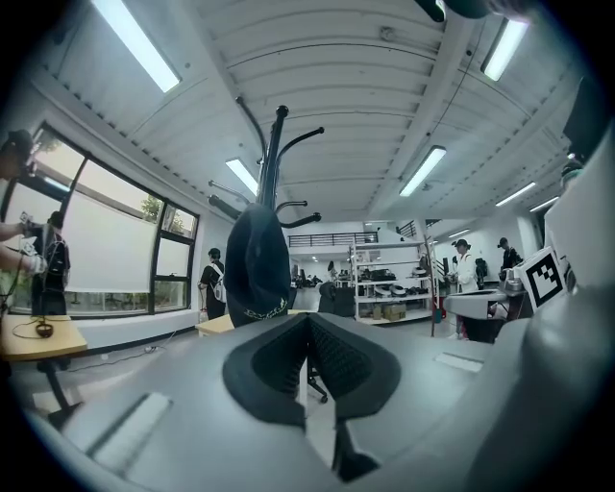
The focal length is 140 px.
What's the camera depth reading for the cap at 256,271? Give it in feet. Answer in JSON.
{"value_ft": 0.7}
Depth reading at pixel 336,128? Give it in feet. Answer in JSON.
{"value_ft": 4.7}
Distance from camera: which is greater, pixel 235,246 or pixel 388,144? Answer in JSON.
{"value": "pixel 388,144"}
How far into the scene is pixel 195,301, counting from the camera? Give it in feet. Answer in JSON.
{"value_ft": 8.7}
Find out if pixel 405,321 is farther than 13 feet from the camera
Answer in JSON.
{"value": false}
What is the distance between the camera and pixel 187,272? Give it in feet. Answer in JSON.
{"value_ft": 9.0}
